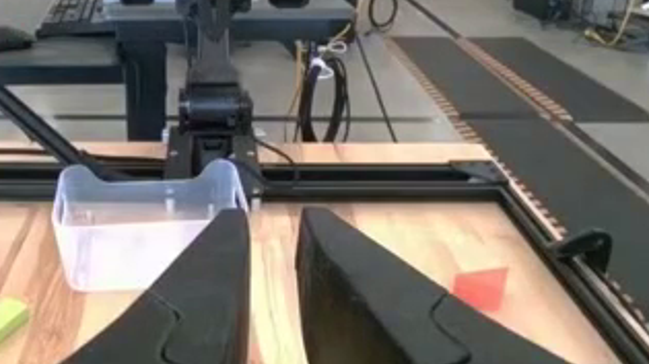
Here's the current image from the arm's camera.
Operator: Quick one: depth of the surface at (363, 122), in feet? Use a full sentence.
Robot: Along the camera's viewing axis, the surface at (363, 122) is 10.4 ft out.
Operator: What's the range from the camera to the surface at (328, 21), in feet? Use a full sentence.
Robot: The picture puts the surface at (328, 21) at a depth of 3.9 ft.
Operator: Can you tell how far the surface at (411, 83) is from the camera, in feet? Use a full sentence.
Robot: Judging by eye, the surface at (411, 83) is 12.2 ft from the camera.
